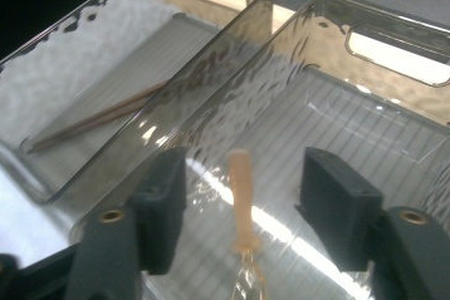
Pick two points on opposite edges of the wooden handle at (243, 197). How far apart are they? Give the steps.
True span ≈ 8.6 cm
Edges: (241, 149), (247, 249)
Span in pixels = √((247 - 241)² + (249 - 149)²) = 100 px
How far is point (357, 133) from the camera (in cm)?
24.0
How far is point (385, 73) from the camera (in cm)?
23.9
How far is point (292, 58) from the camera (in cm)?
25.6
